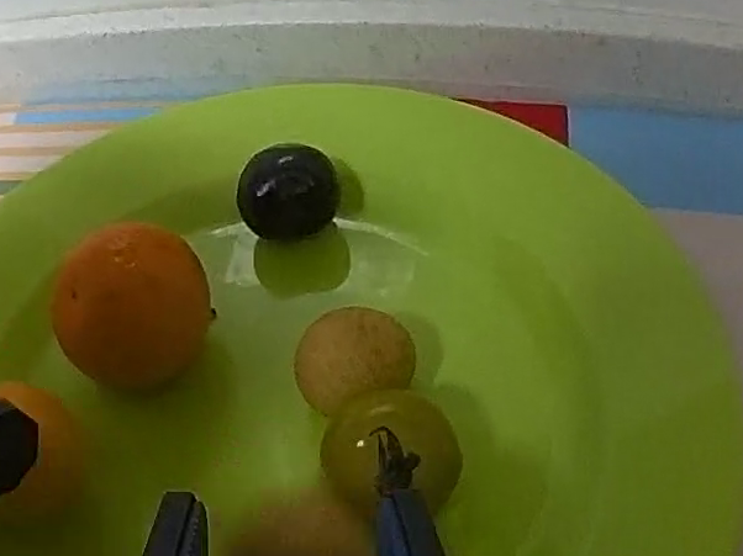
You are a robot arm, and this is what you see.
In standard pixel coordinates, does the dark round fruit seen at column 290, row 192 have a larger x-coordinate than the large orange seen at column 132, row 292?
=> yes
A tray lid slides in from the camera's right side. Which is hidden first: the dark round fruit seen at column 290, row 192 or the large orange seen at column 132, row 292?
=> the dark round fruit
